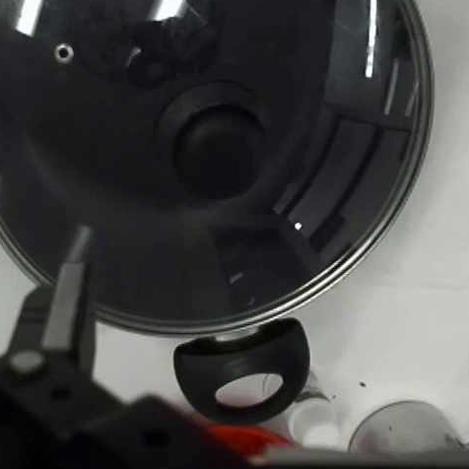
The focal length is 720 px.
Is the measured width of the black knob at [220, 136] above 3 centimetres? yep
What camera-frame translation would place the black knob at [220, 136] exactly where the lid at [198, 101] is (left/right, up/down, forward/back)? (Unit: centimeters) left 0.9 centimetres, then up 1.8 centimetres, then forward 1.2 centimetres
